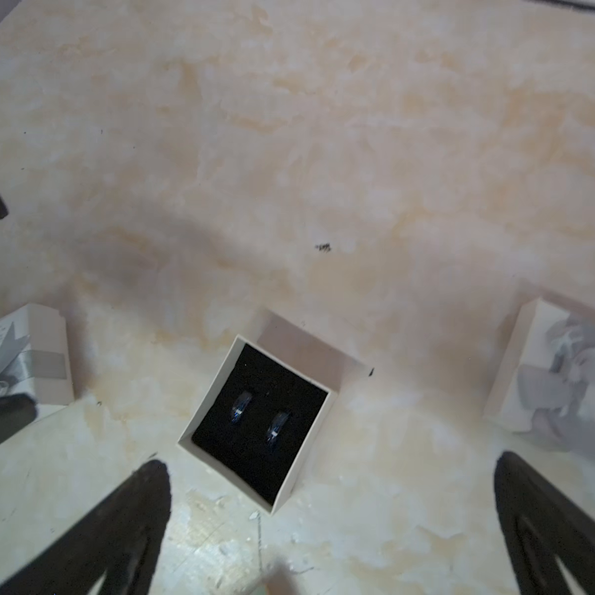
Prompt: In order to align with the ribboned white box at [22, 360], should the arm translate left or right?
Response: Left

Prompt: how far is the ribboned white box at [22, 360] in front of gripper along the direction its pointing
Use cm. Round it.
Response: 12 centimetres

